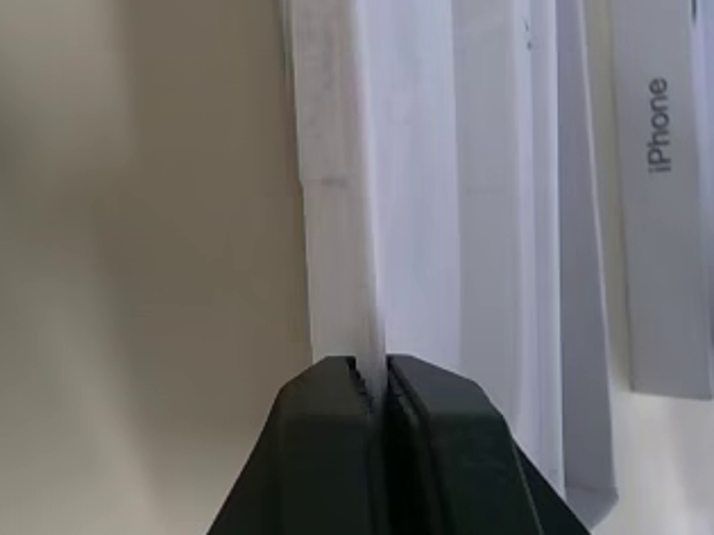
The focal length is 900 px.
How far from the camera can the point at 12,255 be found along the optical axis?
120 millimetres

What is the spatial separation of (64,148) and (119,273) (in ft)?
0.067

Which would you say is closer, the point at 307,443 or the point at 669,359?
the point at 307,443

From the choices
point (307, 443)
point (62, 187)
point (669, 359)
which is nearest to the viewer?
point (307, 443)

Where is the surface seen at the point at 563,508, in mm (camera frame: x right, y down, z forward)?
(16, 19, 71)

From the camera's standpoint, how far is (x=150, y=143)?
0.459 feet

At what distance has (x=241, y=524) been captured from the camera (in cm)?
6.6

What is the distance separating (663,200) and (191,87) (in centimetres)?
22.0

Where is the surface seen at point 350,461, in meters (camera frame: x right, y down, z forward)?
(-0.001, 0.015, 0.070)

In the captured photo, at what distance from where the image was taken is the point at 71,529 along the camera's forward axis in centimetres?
12.6

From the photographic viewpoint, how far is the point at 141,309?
137mm

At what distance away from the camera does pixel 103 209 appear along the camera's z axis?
132mm

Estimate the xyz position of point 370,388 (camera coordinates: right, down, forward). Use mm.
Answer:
(1, 13, 95)

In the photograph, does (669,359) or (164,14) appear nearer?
(164,14)

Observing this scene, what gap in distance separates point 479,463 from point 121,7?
0.317ft

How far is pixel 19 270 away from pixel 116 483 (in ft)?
0.119

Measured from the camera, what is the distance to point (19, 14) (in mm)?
122

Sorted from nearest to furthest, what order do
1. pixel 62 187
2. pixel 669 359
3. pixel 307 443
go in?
pixel 307 443, pixel 62 187, pixel 669 359

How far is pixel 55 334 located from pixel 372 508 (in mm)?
74

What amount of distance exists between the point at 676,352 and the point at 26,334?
0.260 meters

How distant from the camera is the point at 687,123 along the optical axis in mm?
315

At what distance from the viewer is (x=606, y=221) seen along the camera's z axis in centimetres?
31.7
